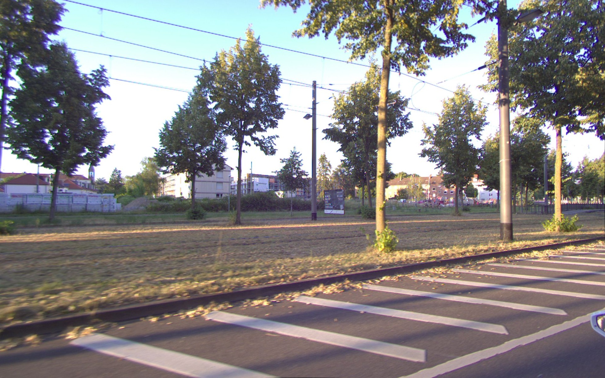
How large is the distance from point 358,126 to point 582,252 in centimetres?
1498

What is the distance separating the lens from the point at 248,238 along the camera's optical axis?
32.1 ft

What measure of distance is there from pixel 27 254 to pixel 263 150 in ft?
41.0

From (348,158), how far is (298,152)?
6.94 m

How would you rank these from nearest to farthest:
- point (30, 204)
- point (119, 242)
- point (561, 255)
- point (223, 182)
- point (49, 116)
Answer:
point (561, 255) → point (119, 242) → point (49, 116) → point (30, 204) → point (223, 182)

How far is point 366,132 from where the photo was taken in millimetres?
22440

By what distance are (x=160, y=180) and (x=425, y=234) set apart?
72564 millimetres

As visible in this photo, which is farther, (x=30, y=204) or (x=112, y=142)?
(x=30, y=204)

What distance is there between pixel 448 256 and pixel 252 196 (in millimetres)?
36036

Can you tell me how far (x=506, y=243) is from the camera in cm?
861

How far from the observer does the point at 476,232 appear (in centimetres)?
1194

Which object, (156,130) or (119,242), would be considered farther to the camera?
(156,130)

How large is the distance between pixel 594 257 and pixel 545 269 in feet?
8.29

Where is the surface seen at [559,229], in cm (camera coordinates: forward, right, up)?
(1214, 996, -144)

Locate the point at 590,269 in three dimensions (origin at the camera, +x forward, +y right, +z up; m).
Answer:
(6.33, 5.83, -1.53)

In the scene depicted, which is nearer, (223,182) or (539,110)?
(539,110)

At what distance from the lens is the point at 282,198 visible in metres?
44.0

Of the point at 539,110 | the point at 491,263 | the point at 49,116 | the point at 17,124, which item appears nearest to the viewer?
the point at 491,263

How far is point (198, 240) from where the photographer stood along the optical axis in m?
9.35

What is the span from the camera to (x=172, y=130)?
82.5 ft

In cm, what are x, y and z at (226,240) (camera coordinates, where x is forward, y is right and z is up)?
(947, -240, -143)

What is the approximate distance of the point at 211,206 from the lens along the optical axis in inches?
1530

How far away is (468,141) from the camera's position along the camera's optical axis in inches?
1110
